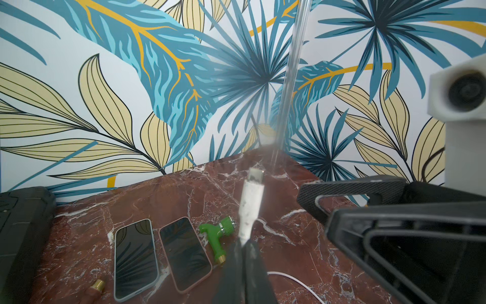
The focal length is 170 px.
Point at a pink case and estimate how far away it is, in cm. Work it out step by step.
Location: (184, 252)
Edges: (170, 223), (196, 283)
Size in pixels = sqrt((196 - 170)^2 + (283 - 223)^2) = 65 px
Real size ≈ 14.4 cm
Depth = focal length * real size / size in pixels = 170 * 14.4 / 65 = 37.7 cm
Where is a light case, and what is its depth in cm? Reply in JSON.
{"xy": [135, 255], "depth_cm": 35.7}
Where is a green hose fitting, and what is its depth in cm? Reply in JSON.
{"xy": [218, 233], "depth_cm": 39.9}
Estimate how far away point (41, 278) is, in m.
0.32
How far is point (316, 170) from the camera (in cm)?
72.5
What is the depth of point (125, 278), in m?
0.32
